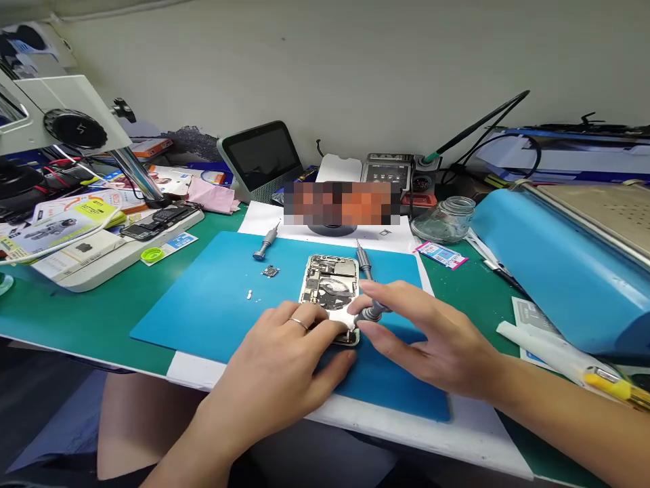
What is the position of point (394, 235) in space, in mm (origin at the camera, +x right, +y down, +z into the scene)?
(113, -20, 387)

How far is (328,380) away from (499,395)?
0.118m

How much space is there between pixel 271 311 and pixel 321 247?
0.524ft

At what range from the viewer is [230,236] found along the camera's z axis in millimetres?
340

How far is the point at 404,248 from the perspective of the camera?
35.9 cm

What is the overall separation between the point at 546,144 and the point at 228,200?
57.2 centimetres

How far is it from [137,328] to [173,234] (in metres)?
0.198

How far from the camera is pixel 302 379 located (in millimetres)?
171

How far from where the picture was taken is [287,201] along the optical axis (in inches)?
14.58

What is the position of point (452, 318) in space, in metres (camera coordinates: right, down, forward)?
(0.086, 0.068, 0.170)

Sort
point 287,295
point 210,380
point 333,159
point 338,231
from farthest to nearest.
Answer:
1. point 333,159
2. point 338,231
3. point 287,295
4. point 210,380

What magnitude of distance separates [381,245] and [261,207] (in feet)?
0.748

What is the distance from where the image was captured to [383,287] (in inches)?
6.13

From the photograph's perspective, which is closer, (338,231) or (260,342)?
(260,342)

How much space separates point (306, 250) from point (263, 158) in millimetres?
625

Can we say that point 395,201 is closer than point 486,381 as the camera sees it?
No

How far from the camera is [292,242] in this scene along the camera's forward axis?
1.140 ft

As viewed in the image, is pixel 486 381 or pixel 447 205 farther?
pixel 447 205

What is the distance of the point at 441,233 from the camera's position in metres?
0.393

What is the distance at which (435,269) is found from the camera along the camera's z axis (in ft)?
1.109

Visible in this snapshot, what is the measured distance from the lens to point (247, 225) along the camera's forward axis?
1.209 feet

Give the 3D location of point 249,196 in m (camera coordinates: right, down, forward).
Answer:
(-0.144, -0.121, 0.385)

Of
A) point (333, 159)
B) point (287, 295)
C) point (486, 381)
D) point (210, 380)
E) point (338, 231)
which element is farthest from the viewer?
point (333, 159)
